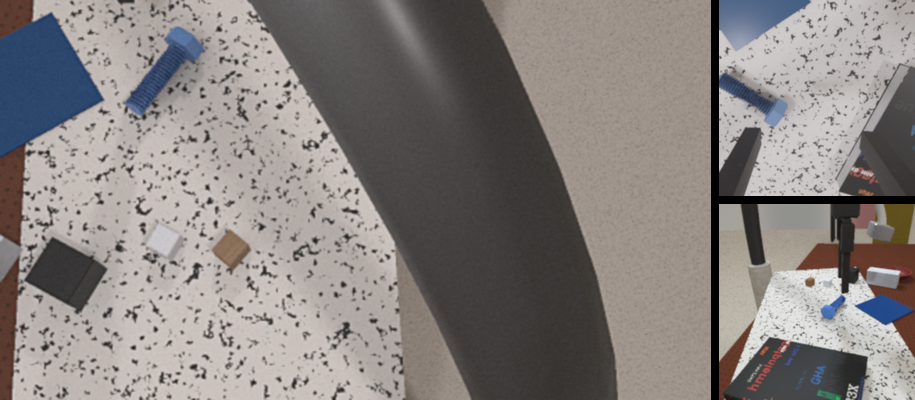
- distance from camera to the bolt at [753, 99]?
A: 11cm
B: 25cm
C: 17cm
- C
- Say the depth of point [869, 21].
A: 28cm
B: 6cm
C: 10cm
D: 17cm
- D
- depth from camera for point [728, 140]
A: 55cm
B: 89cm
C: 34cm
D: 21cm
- D
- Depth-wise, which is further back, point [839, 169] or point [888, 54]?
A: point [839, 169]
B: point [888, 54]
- A
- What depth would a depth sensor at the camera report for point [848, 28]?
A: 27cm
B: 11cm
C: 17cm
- C
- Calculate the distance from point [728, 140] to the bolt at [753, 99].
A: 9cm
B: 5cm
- A
